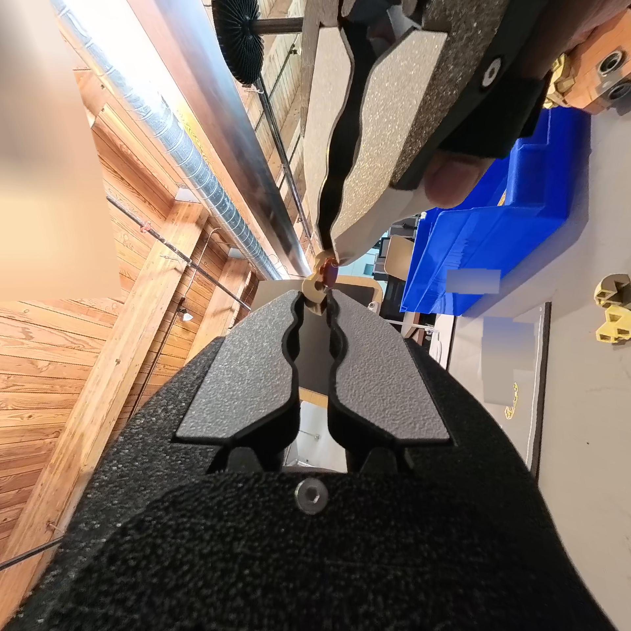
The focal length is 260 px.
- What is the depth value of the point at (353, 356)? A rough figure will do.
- Roughly 9 centimetres from the viewpoint.
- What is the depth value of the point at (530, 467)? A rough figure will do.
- Roughly 20 centimetres from the viewpoint.
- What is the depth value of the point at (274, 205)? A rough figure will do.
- Roughly 327 centimetres from the viewpoint.
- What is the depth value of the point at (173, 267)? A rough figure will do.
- Roughly 274 centimetres from the viewpoint.
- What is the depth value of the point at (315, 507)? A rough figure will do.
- Roughly 5 centimetres from the viewpoint.
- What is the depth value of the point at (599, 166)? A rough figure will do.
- Roughly 20 centimetres from the viewpoint.
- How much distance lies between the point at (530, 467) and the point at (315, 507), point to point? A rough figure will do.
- It comes to 23 centimetres.
